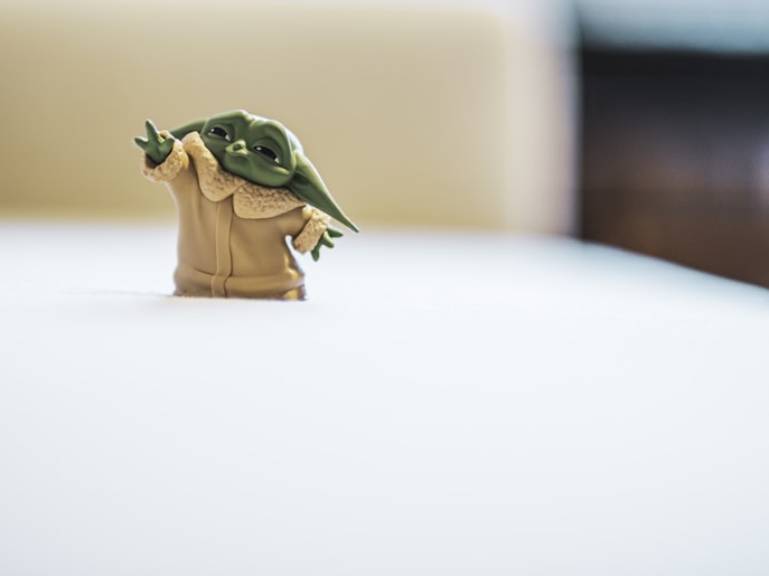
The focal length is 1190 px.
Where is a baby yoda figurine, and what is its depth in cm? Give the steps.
Location: (241, 204)
Edge pixels: (187, 125), (303, 295)
Size in the image = sqrt((303 - 187)**2 + (295 - 125)**2) = 206 px
True size ~ 5.8 cm
Distance = focal length * true size / size in the image = 1190 * 5.8 / 206 = 33.5 cm
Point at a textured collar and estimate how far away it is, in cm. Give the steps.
Location: (236, 185)
Edge pixels: (183, 148), (285, 213)
Size in the image = sqrt((285 - 183)**2 + (213 - 148)**2) = 121 px
True size ~ 3.4 cm
Distance = focal length * true size / size in the image = 1190 * 3.4 / 121 = 33.4 cm
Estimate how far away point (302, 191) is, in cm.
33.3
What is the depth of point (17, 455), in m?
0.240
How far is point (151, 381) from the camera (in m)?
0.261
